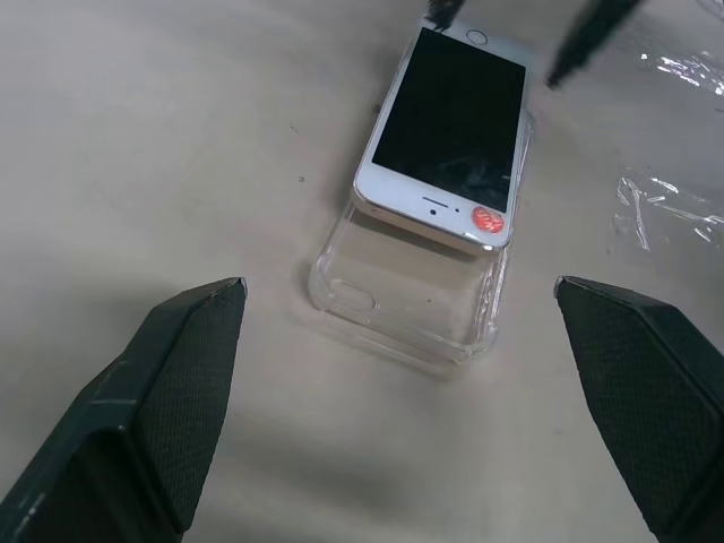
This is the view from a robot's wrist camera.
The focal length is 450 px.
Prompt: Width of the case greater than 30 millimetres?
(a) Yes
(b) No
Response: (a)

Prompt: Give me the depth of the case.
(a) 85 millimetres
(b) 141 millimetres
(c) 51 millimetres
(d) 31 millimetres
Response: (b)

